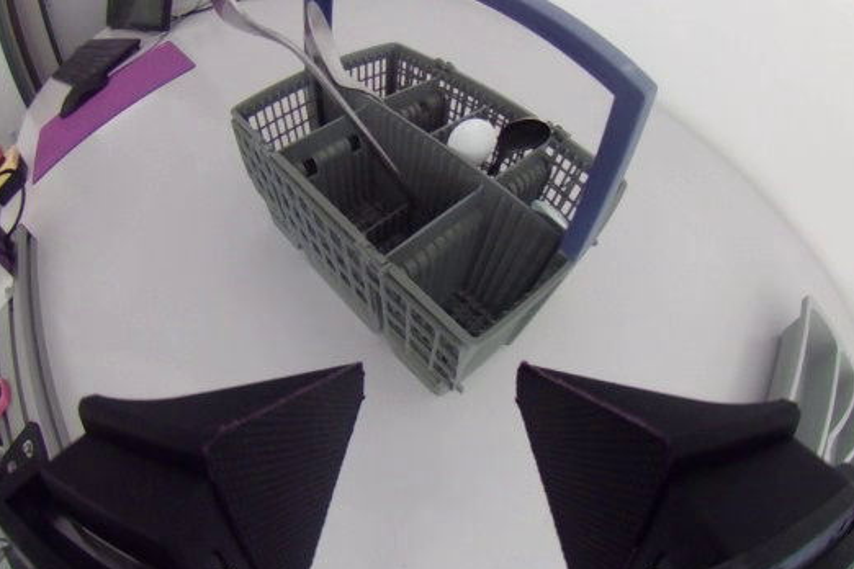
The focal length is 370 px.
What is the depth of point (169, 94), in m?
0.40
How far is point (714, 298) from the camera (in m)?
0.32
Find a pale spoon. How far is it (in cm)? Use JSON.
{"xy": [468, 141], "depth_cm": 19.2}
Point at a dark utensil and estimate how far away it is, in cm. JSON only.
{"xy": [517, 146], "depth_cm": 22.9}
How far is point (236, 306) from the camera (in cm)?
25.6
